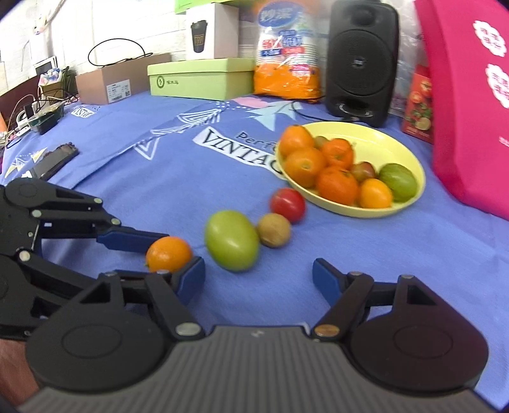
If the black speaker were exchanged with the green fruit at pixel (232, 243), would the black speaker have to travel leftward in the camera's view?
yes
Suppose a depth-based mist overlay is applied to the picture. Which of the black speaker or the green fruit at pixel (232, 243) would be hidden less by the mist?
the green fruit
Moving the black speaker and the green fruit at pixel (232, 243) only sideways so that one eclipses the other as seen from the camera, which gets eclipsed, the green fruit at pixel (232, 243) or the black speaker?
the black speaker
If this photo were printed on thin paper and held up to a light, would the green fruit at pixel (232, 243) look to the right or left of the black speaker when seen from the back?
right
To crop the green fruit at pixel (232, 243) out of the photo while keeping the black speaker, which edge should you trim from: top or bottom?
bottom
